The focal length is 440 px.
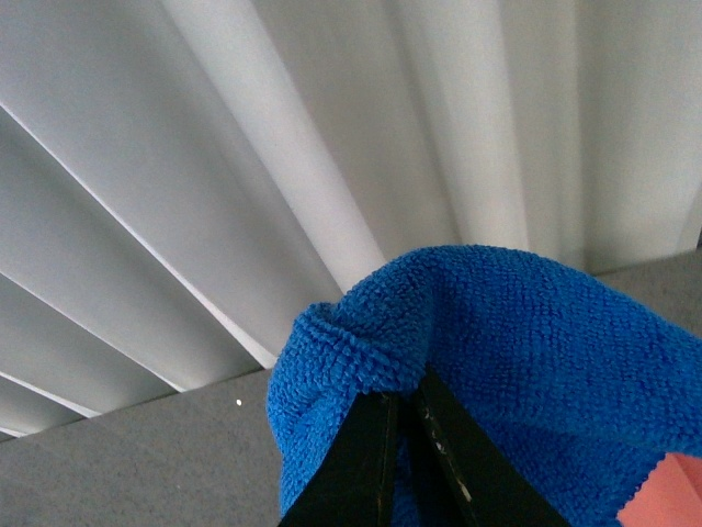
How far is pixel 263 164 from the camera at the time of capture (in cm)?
38.3

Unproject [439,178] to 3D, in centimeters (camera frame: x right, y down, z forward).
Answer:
(8.9, -9.1, 43.9)

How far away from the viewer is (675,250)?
476 millimetres

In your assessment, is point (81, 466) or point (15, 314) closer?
point (15, 314)

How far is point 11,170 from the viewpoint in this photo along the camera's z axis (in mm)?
386

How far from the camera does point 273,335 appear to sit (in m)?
0.544

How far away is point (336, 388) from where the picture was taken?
85 mm

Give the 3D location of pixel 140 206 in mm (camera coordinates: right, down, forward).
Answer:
(-182, -54, 377)

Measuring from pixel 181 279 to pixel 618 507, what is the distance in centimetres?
41.9

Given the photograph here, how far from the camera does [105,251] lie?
467 millimetres

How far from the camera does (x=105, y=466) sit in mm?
596

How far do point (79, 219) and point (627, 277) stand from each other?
0.598 meters

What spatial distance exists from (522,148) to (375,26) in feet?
0.490

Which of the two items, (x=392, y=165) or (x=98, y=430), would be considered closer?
(x=392, y=165)

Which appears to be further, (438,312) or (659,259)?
(659,259)

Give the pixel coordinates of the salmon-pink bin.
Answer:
[669,496]

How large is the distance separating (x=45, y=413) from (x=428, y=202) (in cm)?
68.8

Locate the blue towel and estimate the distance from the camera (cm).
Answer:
(527, 362), 11.2 cm

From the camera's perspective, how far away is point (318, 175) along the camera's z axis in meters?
0.361
